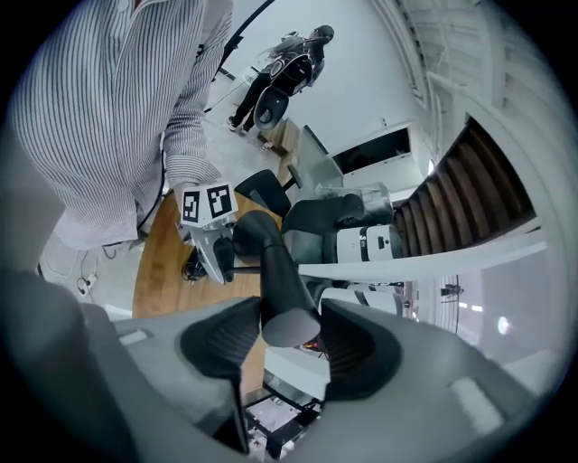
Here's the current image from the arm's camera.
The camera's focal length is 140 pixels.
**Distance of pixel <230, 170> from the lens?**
~1.5 metres

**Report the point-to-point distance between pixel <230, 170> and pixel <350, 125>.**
~2.6 metres

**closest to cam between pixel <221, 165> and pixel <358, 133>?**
pixel <221, 165>

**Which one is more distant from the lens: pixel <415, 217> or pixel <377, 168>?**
pixel <377, 168>

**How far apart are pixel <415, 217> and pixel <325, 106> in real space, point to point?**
~2.7 metres

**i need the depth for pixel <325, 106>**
~2.1 metres

